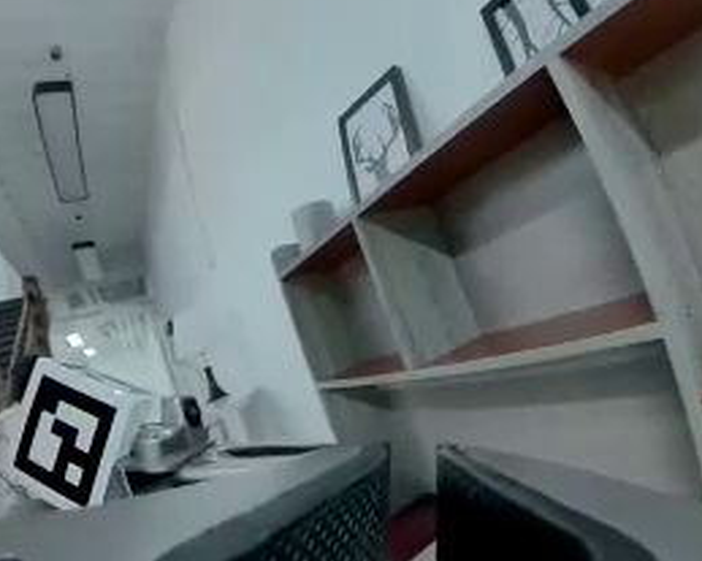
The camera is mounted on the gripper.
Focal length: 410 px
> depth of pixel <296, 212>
About 0.729 meters.
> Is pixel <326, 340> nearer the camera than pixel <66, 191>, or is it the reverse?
Pixel <326, 340>.
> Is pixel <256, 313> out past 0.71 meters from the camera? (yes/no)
Yes.
